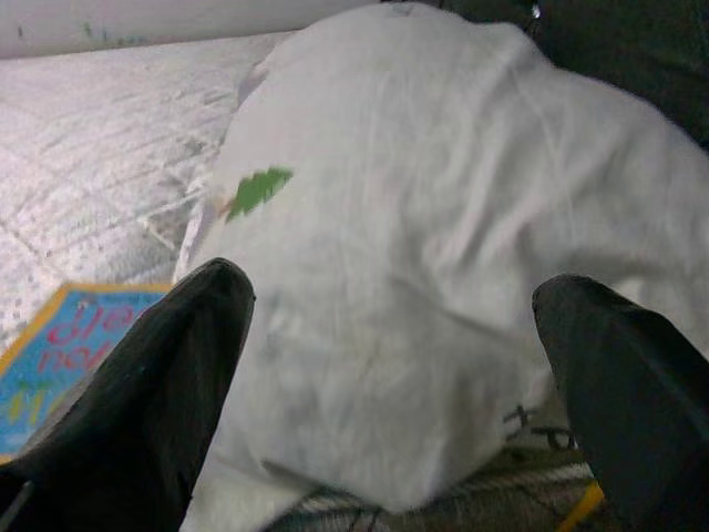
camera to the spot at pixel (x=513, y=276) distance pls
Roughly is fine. 8 inches
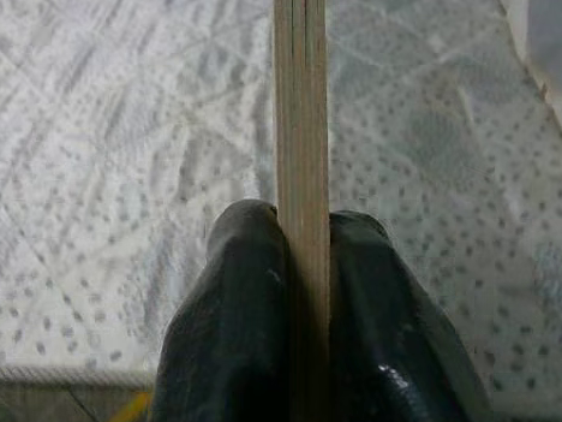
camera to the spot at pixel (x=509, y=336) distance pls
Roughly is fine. 13 inches
